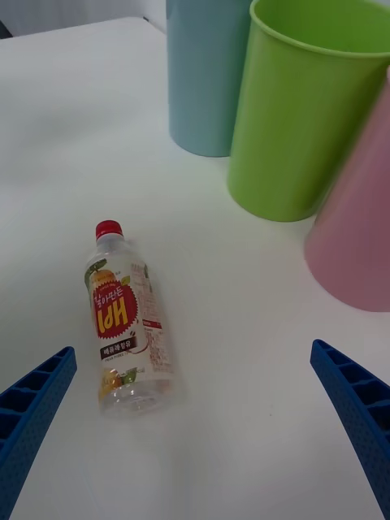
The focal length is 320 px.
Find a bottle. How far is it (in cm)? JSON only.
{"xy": [136, 366], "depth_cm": 26.4}
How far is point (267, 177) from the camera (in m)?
0.40
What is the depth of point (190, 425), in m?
0.30
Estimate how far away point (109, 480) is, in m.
0.27
